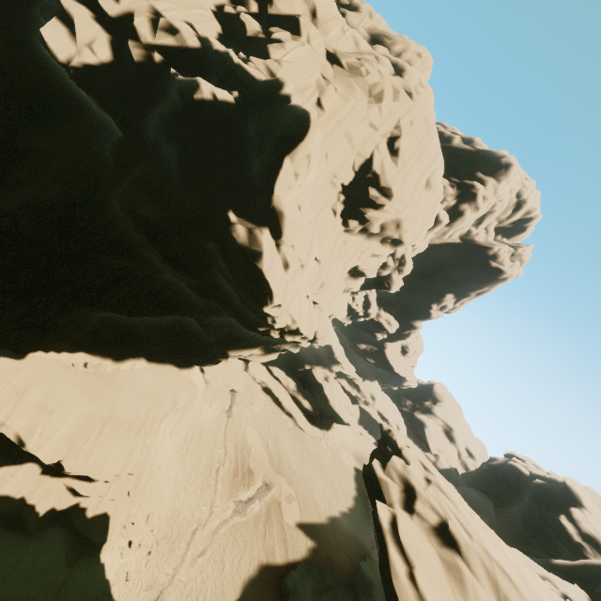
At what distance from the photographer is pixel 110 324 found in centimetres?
2045

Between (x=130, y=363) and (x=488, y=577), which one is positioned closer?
(x=488, y=577)

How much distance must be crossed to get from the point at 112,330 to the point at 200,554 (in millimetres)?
16960

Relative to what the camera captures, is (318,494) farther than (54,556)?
Yes

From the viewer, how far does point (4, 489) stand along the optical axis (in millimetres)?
14703

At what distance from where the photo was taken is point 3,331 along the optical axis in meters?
13.1

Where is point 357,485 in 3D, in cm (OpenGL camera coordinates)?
(707, -2307, -3738)

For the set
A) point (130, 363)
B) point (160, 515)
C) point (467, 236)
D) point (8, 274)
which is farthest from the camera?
point (467, 236)

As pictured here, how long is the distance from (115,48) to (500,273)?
165 feet

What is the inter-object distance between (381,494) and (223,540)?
18.5 meters

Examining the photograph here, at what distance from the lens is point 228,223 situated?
9.58 m

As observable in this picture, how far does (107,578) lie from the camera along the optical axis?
54.4ft

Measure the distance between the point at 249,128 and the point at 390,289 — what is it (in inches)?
1067

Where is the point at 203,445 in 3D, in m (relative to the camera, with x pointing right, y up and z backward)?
(-8.99, -13.41, -27.78)

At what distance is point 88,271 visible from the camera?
1283cm

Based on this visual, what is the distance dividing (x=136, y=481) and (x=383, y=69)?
3280 cm

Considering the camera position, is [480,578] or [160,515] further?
[160,515]

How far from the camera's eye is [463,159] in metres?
37.5

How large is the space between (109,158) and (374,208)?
49.3 feet

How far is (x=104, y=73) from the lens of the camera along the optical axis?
10.4 meters

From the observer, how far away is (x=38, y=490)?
619 inches

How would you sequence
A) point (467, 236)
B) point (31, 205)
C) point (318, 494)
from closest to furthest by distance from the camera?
point (31, 205)
point (318, 494)
point (467, 236)

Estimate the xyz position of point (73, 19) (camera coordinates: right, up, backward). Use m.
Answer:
(-7.69, 9.53, -10.19)
